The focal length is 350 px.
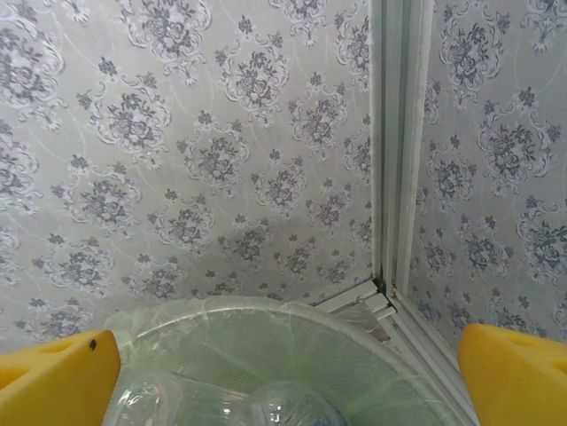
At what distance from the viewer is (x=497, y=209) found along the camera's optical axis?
32.4cm

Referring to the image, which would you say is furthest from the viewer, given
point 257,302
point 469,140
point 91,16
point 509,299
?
point 509,299

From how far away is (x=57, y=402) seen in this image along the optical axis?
0.071 m

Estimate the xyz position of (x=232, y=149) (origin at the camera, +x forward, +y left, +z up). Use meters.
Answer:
(0.352, 0.053, 0.065)

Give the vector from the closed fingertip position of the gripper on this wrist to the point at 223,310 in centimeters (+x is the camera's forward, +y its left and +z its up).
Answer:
(13.4, 4.1, -2.8)

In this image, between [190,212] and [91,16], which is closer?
[91,16]

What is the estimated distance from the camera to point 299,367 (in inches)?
9.75

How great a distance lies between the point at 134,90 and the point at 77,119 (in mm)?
52

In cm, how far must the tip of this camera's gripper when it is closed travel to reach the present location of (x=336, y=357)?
13.8

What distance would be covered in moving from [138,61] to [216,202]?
6.23 inches

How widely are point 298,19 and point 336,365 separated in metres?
0.283

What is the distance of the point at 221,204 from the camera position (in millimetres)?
385

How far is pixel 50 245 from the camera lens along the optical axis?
1.095 feet

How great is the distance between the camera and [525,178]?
0.928ft

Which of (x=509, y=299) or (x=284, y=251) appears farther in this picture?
(x=284, y=251)

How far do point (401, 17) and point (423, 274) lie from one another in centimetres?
34.0

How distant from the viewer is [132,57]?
0.893 ft

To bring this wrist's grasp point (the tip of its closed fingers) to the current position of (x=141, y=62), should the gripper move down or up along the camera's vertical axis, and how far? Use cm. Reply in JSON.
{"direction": "up", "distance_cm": 15.7}

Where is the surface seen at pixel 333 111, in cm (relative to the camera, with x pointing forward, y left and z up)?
(37.3, -5.3, 11.0)

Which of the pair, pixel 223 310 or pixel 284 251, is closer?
pixel 223 310

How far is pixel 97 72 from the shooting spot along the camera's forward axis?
0.882 ft

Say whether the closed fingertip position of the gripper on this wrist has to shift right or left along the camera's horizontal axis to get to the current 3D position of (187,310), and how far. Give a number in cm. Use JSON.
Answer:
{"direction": "left", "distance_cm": 6.6}

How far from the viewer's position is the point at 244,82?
0.318 meters

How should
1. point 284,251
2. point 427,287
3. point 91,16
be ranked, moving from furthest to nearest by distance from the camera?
1. point 427,287
2. point 284,251
3. point 91,16

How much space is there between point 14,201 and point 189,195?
0.492 feet

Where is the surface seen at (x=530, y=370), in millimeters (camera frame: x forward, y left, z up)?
(68, -49, -31)

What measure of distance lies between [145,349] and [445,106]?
331 mm
